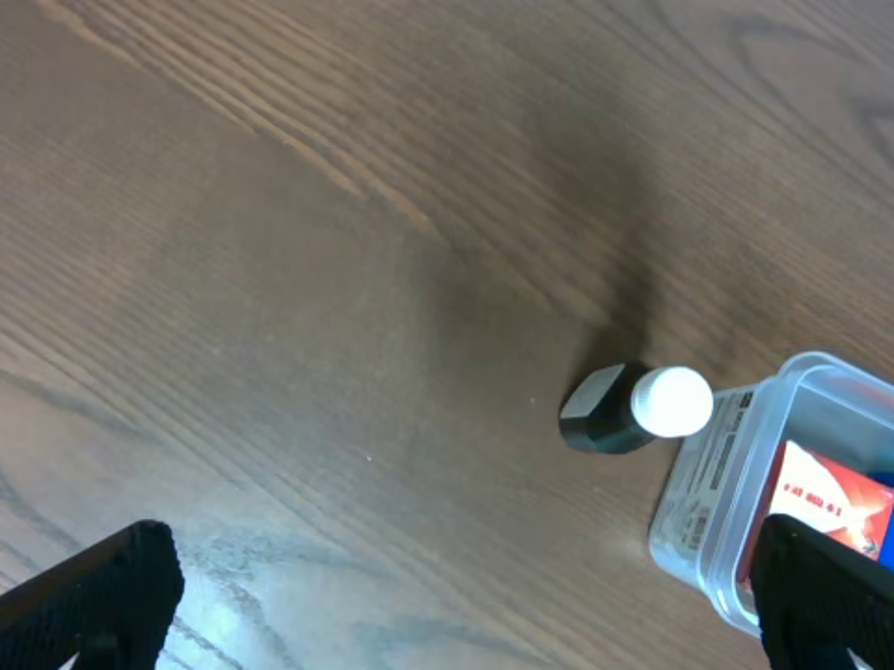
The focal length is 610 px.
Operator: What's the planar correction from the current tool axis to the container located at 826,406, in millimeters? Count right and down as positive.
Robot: [199, 102]
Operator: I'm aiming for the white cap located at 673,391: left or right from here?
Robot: right
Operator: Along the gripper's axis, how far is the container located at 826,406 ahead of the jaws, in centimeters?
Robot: 20.0
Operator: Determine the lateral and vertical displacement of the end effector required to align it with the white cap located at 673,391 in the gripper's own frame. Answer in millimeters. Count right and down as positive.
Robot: [94, 62]
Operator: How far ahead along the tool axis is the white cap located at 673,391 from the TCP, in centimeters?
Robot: 15.0
